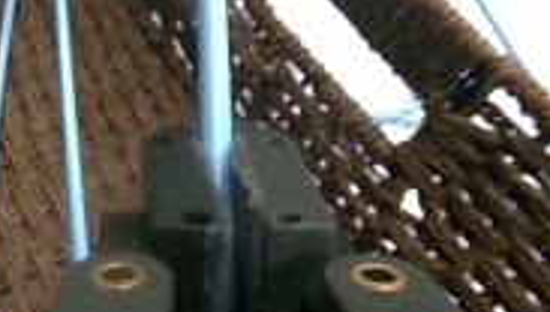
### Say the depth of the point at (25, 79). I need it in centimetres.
26.9 centimetres

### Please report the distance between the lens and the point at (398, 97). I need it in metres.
0.371 metres

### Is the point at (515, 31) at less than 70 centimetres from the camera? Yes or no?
yes

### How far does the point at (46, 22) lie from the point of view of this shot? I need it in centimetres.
29.3 centimetres

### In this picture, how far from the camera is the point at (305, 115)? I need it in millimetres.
261 millimetres

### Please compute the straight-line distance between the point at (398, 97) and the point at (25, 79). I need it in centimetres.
19.8 centimetres

